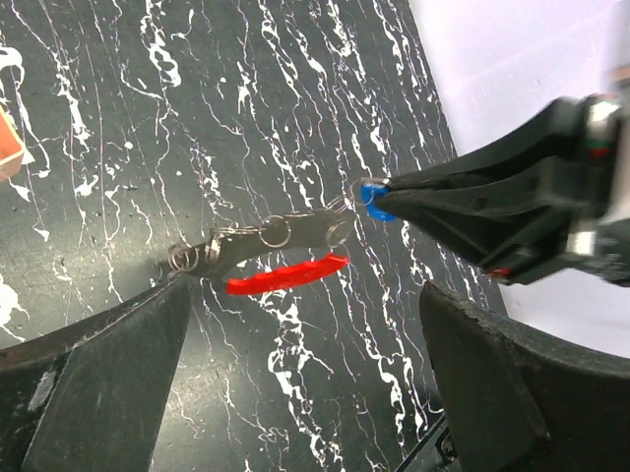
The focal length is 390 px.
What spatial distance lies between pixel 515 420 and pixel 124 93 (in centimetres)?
37.8

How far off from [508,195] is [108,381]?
7.18 inches

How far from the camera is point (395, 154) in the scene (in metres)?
0.60

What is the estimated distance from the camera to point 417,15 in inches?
29.13

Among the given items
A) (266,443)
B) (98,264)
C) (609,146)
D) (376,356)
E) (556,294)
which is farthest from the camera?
(556,294)

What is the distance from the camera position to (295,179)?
1.508 ft

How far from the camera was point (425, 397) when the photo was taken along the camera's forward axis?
543mm

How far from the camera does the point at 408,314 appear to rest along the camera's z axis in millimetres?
550

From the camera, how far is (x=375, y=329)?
1.641 ft

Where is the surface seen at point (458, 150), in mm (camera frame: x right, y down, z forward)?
(292, -171, 748)

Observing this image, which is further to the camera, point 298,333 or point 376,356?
point 376,356

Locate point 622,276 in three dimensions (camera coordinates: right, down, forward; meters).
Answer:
(0.158, 0.019, 0.191)

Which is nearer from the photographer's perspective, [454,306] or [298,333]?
[454,306]

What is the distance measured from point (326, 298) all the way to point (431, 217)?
0.780 feet

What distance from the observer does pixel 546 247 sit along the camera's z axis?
0.658 ft

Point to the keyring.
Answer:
(277, 232)

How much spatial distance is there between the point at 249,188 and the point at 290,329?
15.8cm

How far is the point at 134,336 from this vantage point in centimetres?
10.2
